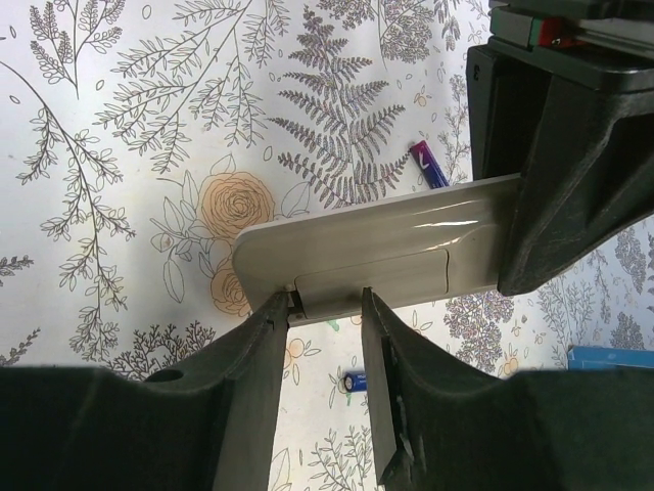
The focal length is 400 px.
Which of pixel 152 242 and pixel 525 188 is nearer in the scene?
pixel 525 188

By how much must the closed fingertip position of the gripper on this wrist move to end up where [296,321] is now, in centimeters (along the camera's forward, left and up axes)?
(1.0, 1.1, -0.9)

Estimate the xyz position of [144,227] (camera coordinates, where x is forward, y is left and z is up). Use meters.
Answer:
(0.184, 0.084, 0.010)

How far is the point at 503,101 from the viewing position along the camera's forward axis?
13.4cm

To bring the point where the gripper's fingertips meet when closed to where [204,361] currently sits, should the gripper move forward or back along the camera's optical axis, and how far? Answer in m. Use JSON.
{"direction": "back", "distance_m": 0.066}

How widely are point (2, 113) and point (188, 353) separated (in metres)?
0.127

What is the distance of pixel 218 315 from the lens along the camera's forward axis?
0.640 feet

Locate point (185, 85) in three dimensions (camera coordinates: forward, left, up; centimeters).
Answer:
(20.2, 7.2, 8.3)

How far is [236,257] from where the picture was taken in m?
0.145

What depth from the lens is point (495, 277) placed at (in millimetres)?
154

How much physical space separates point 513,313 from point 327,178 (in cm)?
17.8

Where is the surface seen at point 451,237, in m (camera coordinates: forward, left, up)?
(0.142, -0.044, 0.004)

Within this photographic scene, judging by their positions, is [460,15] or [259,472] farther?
[460,15]

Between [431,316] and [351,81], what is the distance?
0.159m

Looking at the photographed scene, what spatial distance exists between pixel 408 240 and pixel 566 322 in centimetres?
26.2

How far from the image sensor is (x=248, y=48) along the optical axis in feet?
0.729

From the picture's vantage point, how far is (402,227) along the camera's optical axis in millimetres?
142

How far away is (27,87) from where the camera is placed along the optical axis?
16.9cm

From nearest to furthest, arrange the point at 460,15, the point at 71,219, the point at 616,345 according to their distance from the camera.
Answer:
the point at 71,219 < the point at 460,15 < the point at 616,345

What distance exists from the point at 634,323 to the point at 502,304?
0.632 feet

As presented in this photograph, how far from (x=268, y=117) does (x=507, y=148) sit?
131mm

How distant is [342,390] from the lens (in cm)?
22.3

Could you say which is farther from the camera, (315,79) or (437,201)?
(315,79)

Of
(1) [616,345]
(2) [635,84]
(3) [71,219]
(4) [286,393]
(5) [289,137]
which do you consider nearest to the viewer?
(2) [635,84]

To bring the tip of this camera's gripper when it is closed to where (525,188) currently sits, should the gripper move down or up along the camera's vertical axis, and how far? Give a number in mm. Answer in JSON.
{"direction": "up", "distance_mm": 38}

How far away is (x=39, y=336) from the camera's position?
0.524ft

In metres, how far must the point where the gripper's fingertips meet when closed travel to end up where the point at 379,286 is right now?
0.022
